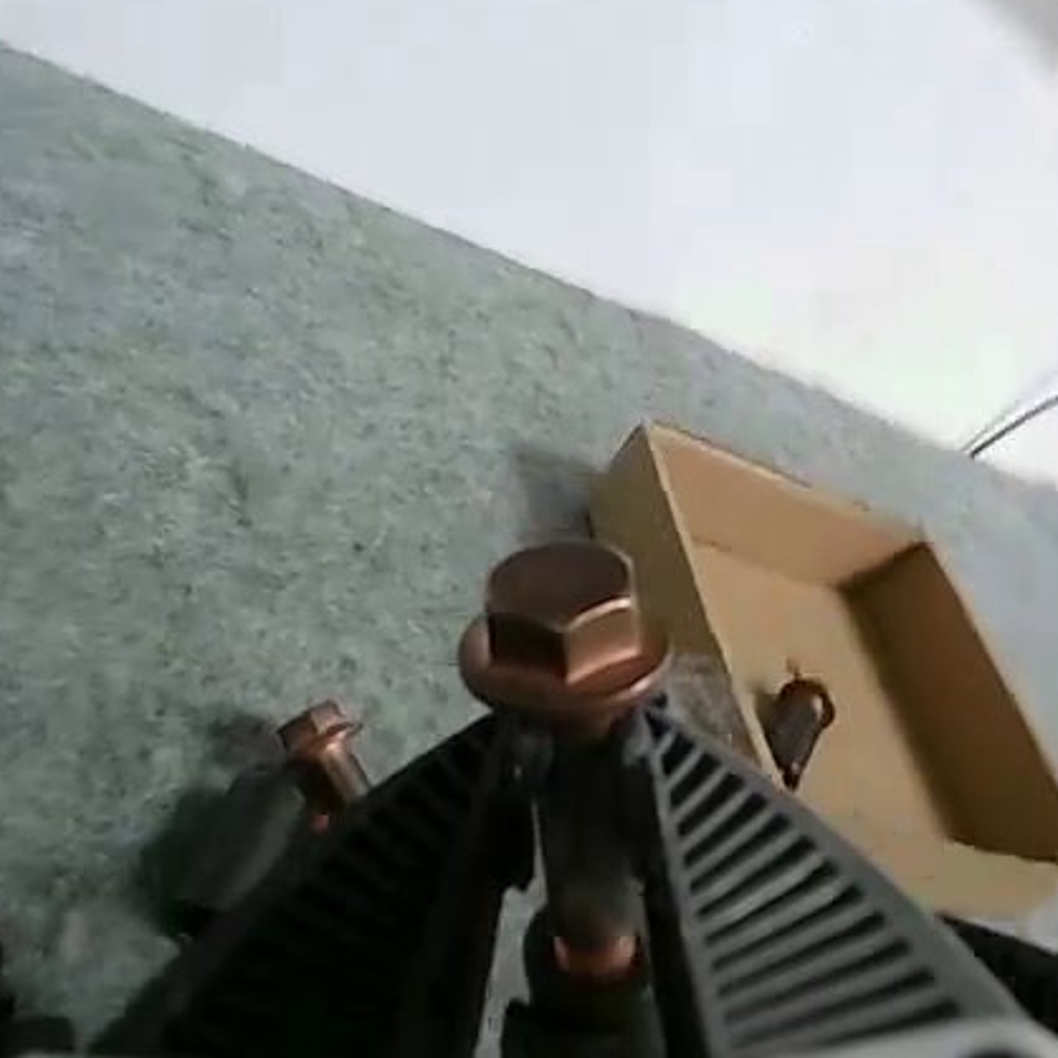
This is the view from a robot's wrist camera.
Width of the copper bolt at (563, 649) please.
1.9 centimetres
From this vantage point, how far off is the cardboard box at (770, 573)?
44.8 centimetres
